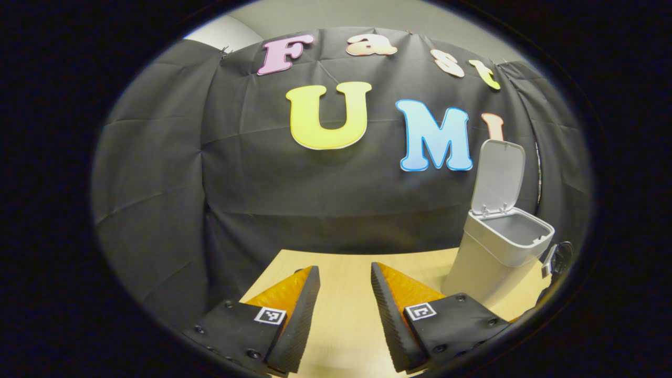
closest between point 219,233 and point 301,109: Point 301,109
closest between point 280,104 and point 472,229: Point 472,229
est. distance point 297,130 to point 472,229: 27 inches
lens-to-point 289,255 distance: 27 inches
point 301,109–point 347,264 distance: 29 inches
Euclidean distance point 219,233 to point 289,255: 18 inches
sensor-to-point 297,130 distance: 24 inches
